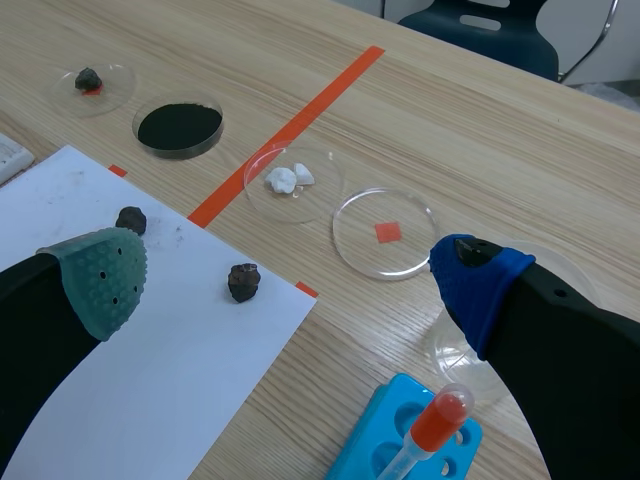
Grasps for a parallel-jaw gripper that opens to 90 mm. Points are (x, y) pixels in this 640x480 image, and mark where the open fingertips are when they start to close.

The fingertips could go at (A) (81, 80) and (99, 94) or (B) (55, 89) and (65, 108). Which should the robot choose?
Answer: A

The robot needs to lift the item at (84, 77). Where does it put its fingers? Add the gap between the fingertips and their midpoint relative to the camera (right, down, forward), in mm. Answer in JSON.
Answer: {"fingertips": [[70, 92], [110, 82]], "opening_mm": 41, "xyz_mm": [-257, -164, 422]}

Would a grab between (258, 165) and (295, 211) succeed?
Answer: Yes

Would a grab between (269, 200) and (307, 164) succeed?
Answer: Yes

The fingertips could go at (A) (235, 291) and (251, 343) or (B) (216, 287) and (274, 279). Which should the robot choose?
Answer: B

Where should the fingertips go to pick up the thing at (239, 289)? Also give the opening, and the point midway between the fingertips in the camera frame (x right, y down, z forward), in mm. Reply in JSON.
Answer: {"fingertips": [[216, 296], [274, 274]], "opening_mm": 47, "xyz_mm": [-62, 37, 304]}

